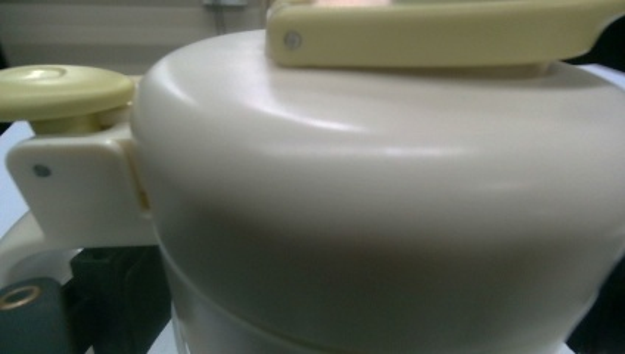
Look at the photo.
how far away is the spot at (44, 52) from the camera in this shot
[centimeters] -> It's roughly 113.3 centimeters from the lens.
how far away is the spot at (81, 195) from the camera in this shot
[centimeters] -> It's roughly 6.2 centimeters from the lens.
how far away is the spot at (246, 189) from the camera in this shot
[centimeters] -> It's roughly 4.4 centimeters from the lens.
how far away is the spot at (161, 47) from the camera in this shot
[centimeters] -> It's roughly 126.5 centimeters from the lens.
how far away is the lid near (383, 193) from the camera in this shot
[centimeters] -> It's roughly 4.1 centimeters from the lens.
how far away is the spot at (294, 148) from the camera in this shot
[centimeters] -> It's roughly 4.4 centimeters from the lens.
